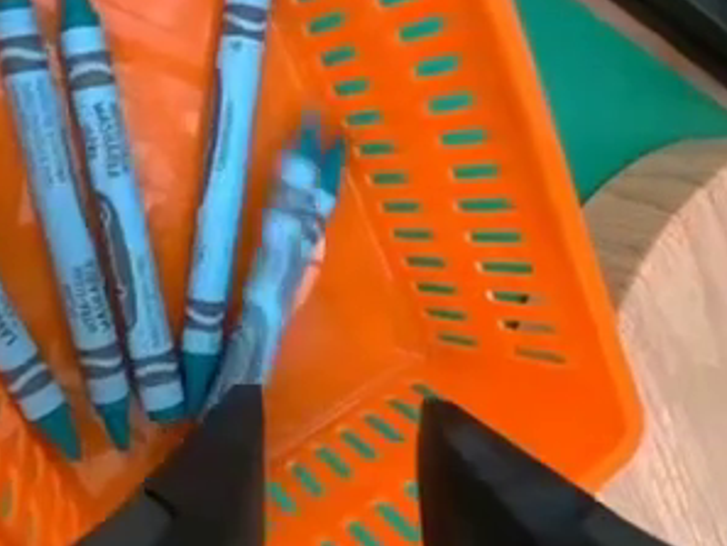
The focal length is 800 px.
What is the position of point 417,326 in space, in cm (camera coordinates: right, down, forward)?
(1.2, 1.3, 19.3)

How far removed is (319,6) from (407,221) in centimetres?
4.9

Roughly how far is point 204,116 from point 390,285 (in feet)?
0.196

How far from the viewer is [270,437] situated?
0.183 meters

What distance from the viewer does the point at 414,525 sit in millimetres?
164

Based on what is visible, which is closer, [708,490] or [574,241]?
[574,241]

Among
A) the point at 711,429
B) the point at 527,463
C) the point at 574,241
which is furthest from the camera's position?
the point at 711,429

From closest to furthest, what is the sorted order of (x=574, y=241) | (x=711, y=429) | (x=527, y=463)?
(x=527, y=463) → (x=574, y=241) → (x=711, y=429)

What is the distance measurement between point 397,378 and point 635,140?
9.5 cm

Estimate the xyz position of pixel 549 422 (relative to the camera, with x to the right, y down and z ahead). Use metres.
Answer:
(0.037, 0.031, 0.167)

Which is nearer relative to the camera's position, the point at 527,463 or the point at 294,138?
the point at 527,463

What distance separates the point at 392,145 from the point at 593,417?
0.068m

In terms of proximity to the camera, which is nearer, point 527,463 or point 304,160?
point 527,463

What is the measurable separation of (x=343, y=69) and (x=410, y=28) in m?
0.022

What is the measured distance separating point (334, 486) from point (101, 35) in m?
0.106

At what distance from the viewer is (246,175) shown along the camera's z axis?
170mm

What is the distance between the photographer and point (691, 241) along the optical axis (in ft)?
0.637

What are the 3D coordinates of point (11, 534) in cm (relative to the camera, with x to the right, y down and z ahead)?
(-5.4, 4.0, 11.4)

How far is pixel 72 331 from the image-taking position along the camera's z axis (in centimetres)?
15.3

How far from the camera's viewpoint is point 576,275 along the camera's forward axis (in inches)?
5.87

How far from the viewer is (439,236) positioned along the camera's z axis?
0.172 meters

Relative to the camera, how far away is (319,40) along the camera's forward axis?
0.166 metres

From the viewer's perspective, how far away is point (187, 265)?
0.552 feet
